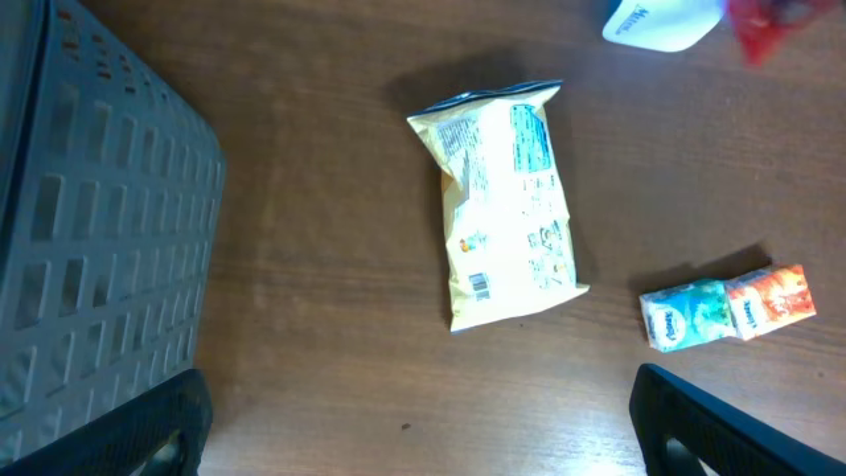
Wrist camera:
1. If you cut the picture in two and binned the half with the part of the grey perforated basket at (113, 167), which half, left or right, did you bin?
left
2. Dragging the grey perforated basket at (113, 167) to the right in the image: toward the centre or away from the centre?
toward the centre
